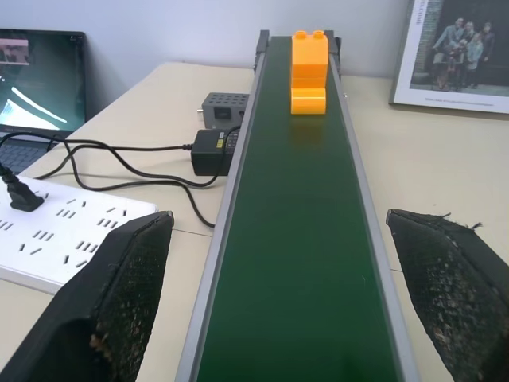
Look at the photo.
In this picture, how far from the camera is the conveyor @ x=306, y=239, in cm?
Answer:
Roughly 18.3 centimeters
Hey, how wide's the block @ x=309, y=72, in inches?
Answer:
Roughly 1.2 inches
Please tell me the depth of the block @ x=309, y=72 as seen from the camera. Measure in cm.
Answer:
Roughly 27.8 centimeters
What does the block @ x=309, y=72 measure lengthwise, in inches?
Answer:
Roughly 3.0 inches
